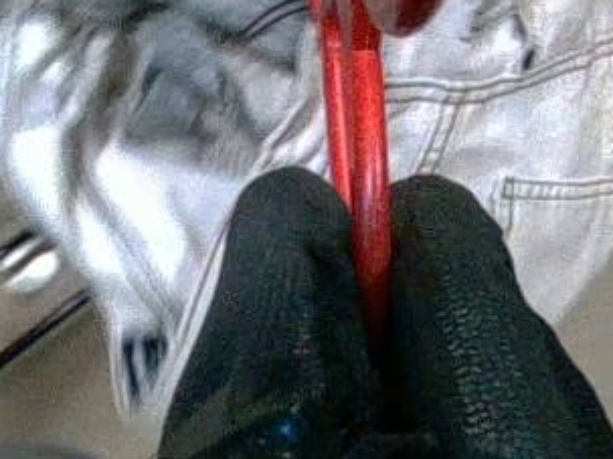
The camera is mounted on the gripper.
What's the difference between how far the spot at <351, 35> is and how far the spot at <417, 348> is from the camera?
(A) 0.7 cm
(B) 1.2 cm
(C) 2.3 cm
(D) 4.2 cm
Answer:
C
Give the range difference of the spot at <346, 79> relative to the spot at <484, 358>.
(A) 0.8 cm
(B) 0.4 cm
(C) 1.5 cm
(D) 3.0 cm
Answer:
D
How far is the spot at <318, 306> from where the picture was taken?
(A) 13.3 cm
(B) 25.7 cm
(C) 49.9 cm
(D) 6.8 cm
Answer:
D
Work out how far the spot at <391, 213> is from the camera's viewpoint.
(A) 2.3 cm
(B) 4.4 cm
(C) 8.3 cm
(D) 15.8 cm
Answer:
C
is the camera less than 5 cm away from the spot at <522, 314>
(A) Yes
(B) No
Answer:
B
